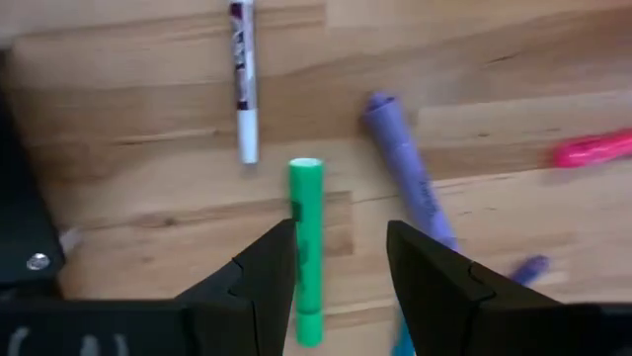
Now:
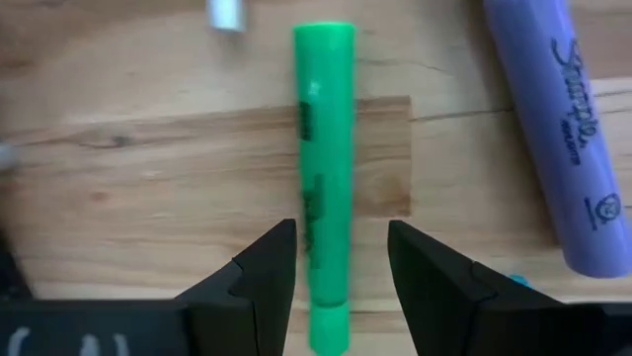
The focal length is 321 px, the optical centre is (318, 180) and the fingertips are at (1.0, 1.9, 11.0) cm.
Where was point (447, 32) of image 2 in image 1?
[366, 159]
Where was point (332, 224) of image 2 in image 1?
[312, 265]
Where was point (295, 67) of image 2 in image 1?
[289, 182]
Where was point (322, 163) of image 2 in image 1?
[307, 233]
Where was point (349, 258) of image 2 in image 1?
[322, 283]
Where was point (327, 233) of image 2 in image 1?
[309, 271]
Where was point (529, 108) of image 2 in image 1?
[407, 199]
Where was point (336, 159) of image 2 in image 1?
[313, 231]
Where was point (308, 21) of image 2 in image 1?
[295, 157]
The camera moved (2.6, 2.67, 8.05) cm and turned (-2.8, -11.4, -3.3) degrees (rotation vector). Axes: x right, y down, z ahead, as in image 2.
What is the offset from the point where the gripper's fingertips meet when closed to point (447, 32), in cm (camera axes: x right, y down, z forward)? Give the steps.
Match in image 1: (366, 159)
Lens distortion: small
Without the rotation = (366, 159) rotated by (2.8, 11.4, 3.3) degrees = (436, 146)
Shift in y = 146 - 32 = 114 px
Pixels from centre = 146 - 180 = -34 px
Depth = (focal length * move down - pixels from centre * move ahead) / shift = (321 * 2.67 - (-34) * 8.05) / 114 = (857.07 - (-273.7)) / 114 = 1130.77 / 114 = 9.9 cm
Right of the camera = (x - centre x) * depth / focal length = (447 - 318) * 9.9 / 321 = 4.0 cm
Down from the camera = (y - centre y) * depth / focal length = (32 - 180) * 9.9 / 321 = -4.6 cm
Offset = (right, down, depth) - fingertips = (4.0, -4.6, 9.9) - (1.0, 1.9, 11.0) = (3.0, -6.5, -1.1) cm
Between the fingers? no
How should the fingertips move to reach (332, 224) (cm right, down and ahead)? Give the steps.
Match in image 1: (312, 265)
Lens distortion: small
Without the rotation = (312, 265) rotated by (2.8, 11.4, 3.3) degrees = (372, 251)
Shift in x = 372 - 332 = 40 px
Pixels from centre = 372 - 318 = 54 px
Depth = (focal length * move right - pixels from centre * move ahead) / shift = (321 * 2.6 - 54 * 8.05) / 40 = (834.6 - 434.7) / 40 = 399.9 / 40 = 10.0 cm
Right of the camera = (x - centre x) * depth / focal length = (332 - 318) * 10.0 / 321 = 0.4 cm
Down from the camera = (y - centre y) * depth / focal length = (224 - 180) * 10.0 / 321 = 1.4 cm
Offset = (right, down, depth) - fingertips = (0.4, 1.4, 10.0) - (1.0, 1.9, 11.0) = (-0.6, -0.5, -1.0) cm
Between the fingers? yes
